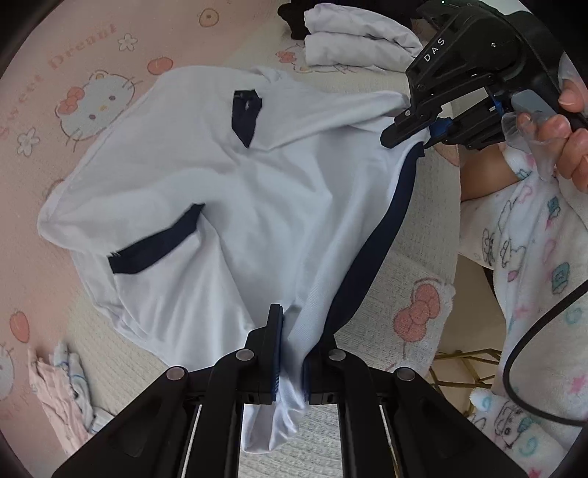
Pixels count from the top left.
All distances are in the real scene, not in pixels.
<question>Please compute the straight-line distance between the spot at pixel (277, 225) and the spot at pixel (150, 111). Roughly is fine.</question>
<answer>Best guess: 305 millimetres.</answer>
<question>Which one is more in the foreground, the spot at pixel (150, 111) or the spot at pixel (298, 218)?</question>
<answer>The spot at pixel (298, 218) is closer.</answer>
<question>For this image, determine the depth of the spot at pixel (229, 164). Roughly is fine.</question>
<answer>Estimated at 161 millimetres.</answer>
